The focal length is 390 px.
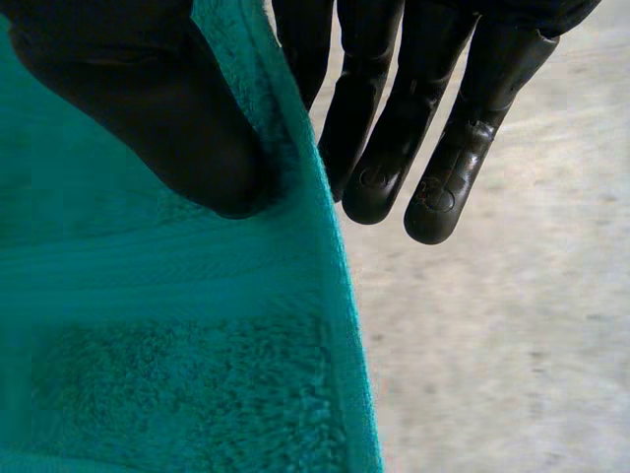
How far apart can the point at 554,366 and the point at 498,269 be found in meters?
0.172

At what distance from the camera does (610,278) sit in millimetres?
642

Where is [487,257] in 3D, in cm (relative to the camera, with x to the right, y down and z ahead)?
(27.9, 3.9, 61.3)

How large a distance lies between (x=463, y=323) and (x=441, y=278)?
2.98 inches

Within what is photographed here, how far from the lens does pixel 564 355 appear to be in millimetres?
607

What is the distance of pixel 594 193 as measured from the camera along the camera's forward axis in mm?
661

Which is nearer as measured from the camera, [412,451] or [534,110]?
[412,451]

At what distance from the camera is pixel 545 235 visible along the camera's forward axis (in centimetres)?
63.6

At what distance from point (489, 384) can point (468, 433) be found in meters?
0.077

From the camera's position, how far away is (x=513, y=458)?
1.825 feet

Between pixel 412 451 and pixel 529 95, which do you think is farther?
pixel 529 95

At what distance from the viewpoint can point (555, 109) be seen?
0.673m

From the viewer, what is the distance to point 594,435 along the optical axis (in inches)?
23.06

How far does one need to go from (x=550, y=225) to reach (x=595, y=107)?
0.236 metres

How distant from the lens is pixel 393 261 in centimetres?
57.6

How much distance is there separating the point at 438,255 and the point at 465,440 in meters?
0.269

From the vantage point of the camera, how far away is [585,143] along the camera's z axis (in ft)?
2.201

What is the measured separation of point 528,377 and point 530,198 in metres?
0.286

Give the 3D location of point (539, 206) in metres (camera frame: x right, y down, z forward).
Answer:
(0.381, -0.045, 0.643)

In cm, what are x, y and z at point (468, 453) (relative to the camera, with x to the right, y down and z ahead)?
(22.4, 31.5, 55.0)
